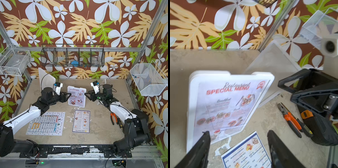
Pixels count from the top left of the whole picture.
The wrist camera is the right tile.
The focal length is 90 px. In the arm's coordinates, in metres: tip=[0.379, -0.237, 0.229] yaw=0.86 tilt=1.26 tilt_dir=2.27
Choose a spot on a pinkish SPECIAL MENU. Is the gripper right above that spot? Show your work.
Pinkish SPECIAL MENU: pixel (227, 104)
Spot straight below the gripper: (202, 160)
Error right in the picture ≈ 0.003 m
Error up in the picture ≈ 0.069 m
Picture right, in the arm's axes = (cos(yaw), sin(yaw)) = (cos(0.86), sin(0.86)) = (0.652, 0.758)
Picture up, in the arm's axes = (-sin(yaw), cos(yaw)) = (-0.758, 0.652)
Move = error right × picture right + error up × picture up = 0.003 × (0.652, 0.758) + 0.069 × (-0.758, 0.652) = (-0.050, 0.047) m
Goal = tip + move = (0.379, -0.237) + (-0.050, 0.047) = (0.329, -0.190) m
Distance to move = √((-0.050)² + 0.047²) = 0.069 m
Lined up (within 0.02 m)? 0.069 ≥ 0.02, so no
